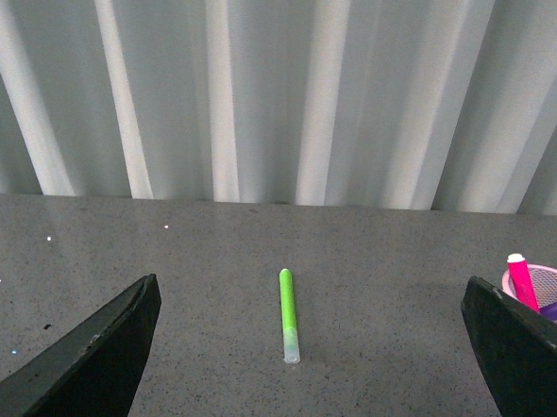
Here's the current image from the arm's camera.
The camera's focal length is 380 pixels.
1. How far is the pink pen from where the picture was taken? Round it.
approximately 0.37 metres
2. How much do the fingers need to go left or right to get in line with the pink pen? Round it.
right 0.24 metres
